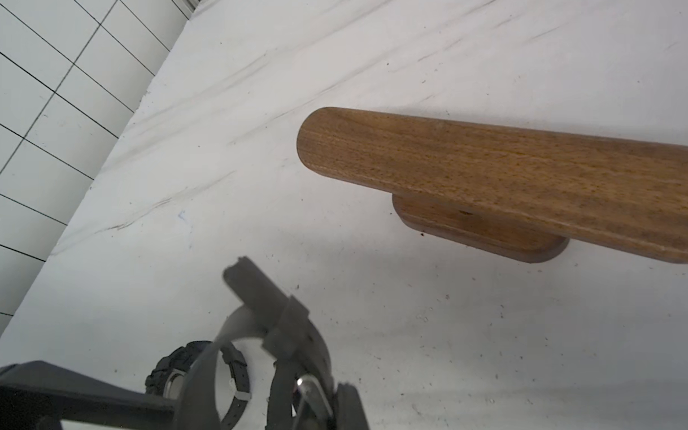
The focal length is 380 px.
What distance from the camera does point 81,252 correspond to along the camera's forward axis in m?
0.529

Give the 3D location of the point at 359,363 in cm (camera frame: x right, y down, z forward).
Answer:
(1.1, 10.3, 29.4)

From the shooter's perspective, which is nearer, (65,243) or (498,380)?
(498,380)

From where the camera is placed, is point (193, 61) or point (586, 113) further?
point (193, 61)

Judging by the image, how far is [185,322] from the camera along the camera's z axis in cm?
38.8

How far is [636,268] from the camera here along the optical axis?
244mm

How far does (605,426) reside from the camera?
0.727ft

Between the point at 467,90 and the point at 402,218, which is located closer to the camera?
the point at 402,218

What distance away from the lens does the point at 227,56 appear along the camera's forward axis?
579 millimetres

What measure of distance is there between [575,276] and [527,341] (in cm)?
5.1

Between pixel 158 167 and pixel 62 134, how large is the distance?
0.629ft

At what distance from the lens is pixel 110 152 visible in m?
0.639

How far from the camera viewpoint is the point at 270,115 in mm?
467

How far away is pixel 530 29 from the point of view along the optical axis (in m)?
0.349

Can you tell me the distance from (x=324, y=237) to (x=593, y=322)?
0.210m

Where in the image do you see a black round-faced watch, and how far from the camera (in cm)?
(297, 340), 9.2 cm

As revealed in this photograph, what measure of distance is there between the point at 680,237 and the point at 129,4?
2.577 feet

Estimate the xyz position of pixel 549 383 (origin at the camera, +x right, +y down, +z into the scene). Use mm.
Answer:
(124, 94, 240)
